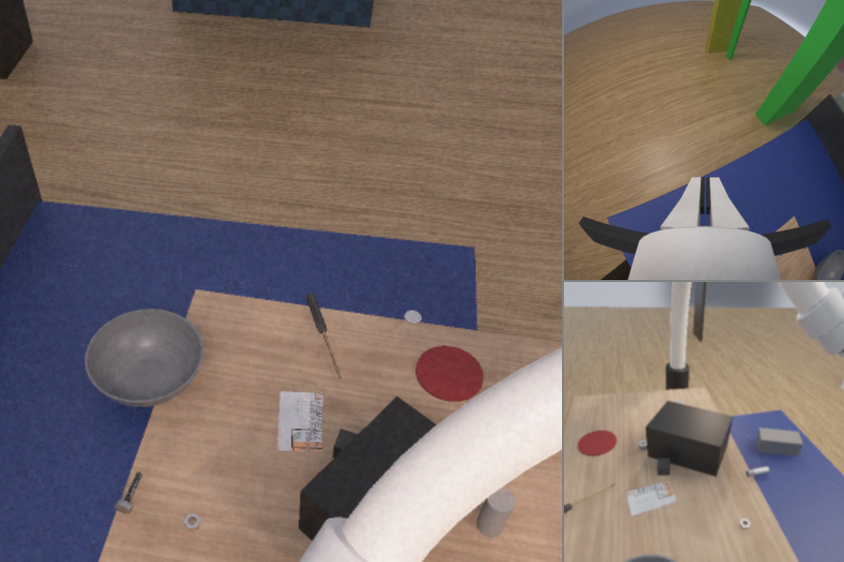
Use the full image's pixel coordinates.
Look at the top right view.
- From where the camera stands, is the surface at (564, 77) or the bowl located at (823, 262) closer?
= bowl located at (823, 262)
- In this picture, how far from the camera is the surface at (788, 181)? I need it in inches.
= 14.2
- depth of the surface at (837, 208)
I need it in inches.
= 13.3
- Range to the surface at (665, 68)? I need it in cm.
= 146.4
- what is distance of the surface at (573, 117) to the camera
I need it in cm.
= 109.0
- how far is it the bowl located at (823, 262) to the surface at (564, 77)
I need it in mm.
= 2696
